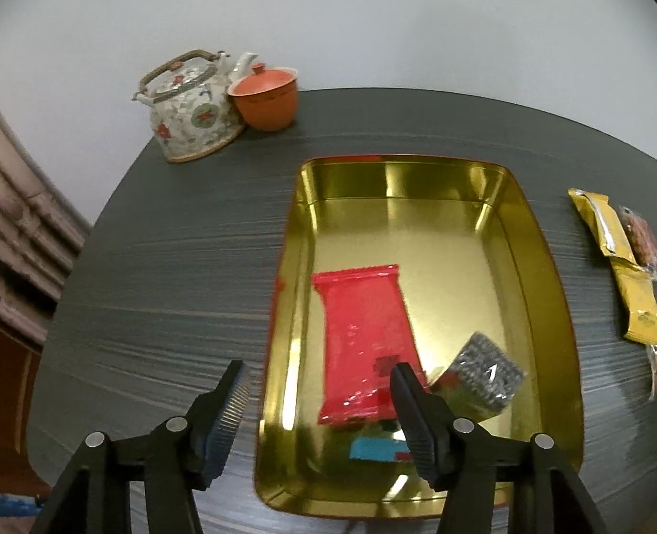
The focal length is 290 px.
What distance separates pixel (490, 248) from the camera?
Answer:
Roughly 22.0 cm
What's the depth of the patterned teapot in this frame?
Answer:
Roughly 29.2 cm
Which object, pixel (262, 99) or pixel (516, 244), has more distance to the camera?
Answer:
Pixel (262, 99)
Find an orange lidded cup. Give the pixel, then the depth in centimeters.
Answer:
(267, 98), 29.9 cm
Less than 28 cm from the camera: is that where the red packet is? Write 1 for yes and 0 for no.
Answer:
1
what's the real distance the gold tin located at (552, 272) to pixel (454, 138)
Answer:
Roughly 22.8 cm
